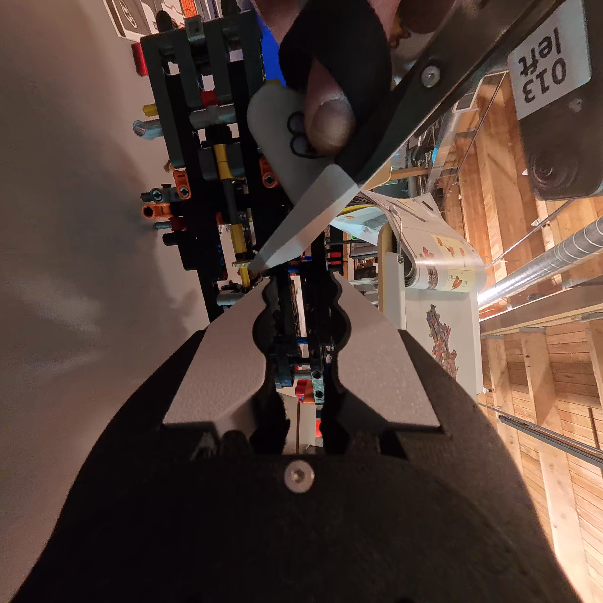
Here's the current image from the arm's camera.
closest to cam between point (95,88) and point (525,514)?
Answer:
point (525,514)
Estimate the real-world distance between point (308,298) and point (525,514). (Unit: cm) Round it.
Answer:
12
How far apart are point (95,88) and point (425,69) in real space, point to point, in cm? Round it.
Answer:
16
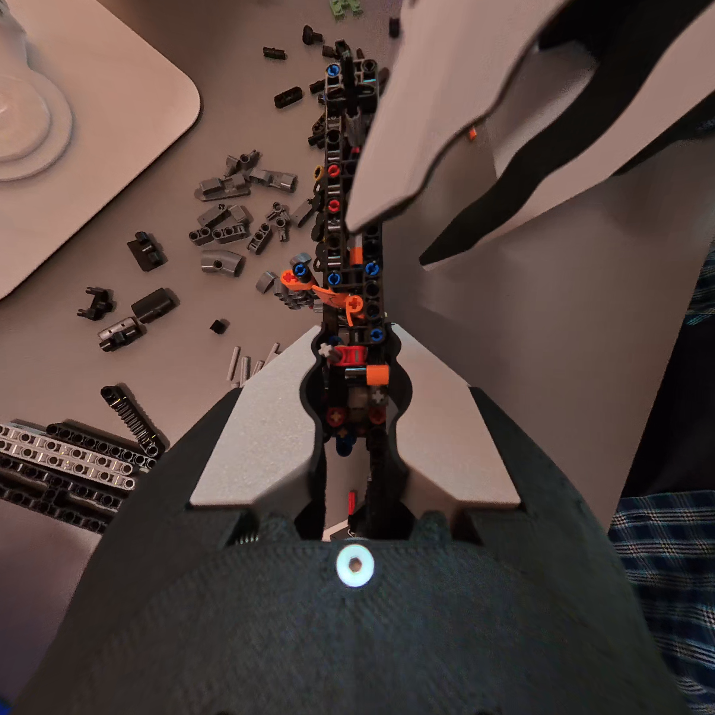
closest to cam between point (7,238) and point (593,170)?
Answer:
point (593,170)
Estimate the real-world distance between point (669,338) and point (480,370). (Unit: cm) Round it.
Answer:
17
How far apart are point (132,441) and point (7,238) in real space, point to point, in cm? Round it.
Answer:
16
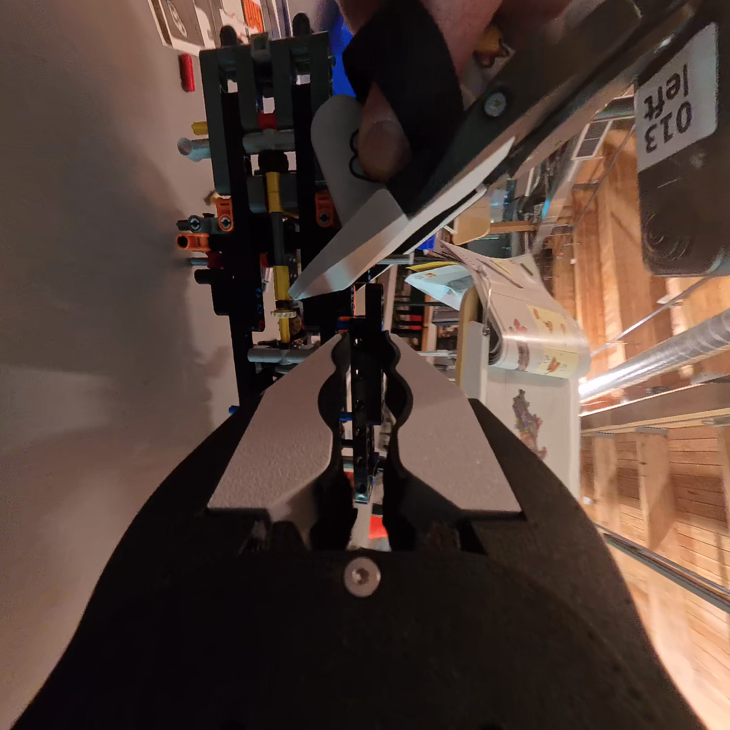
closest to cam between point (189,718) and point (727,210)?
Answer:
point (189,718)
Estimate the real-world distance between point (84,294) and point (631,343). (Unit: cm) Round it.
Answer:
538
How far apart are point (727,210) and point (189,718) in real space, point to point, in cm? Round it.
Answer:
18
